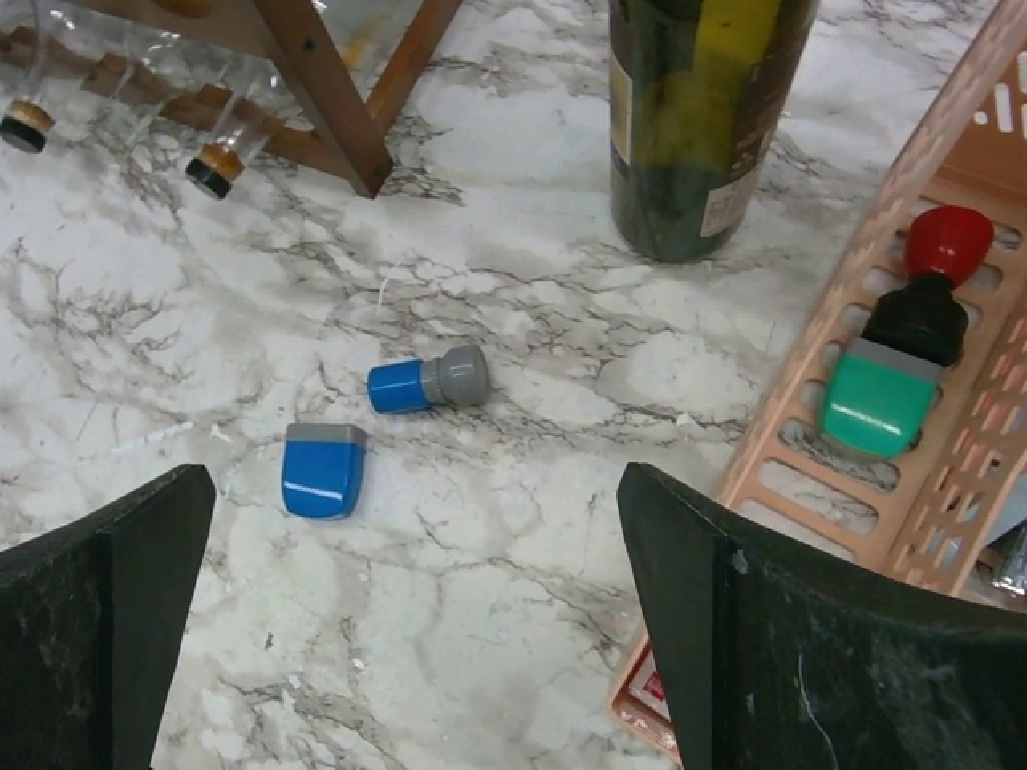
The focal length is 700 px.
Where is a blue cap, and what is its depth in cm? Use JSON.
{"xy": [326, 448], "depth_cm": 39.0}
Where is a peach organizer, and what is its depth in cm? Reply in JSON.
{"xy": [1011, 145], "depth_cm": 32.6}
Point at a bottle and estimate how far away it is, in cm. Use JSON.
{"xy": [705, 52], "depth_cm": 24.3}
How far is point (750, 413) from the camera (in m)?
0.365
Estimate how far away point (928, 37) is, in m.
0.399
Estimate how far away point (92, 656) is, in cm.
9.8
